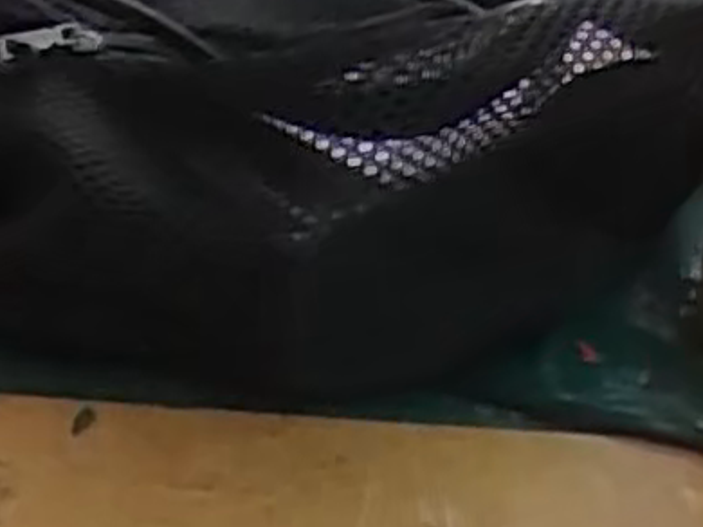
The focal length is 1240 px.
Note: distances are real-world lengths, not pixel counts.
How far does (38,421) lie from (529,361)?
12.2 centimetres

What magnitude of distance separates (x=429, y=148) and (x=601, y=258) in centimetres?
6.9

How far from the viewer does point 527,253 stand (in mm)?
312

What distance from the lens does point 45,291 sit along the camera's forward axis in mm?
313

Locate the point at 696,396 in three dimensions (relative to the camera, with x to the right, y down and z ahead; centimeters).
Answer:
(8.3, 3.2, 31.2)

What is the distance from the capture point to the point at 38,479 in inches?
11.24

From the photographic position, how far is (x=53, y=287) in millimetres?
311

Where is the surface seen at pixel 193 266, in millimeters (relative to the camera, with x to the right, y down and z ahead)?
(-37, 1, 291)

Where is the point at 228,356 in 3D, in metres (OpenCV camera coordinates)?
(-0.030, 0.023, 0.301)

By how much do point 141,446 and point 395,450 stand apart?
0.197 ft

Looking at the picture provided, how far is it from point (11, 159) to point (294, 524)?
116mm

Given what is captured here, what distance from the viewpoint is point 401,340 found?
29.7 cm

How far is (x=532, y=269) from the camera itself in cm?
31.3

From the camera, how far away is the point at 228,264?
288mm

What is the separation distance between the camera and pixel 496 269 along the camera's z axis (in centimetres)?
30.5

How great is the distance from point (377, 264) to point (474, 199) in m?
0.029

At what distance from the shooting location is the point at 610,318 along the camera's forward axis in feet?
1.085

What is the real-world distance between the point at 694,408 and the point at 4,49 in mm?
199
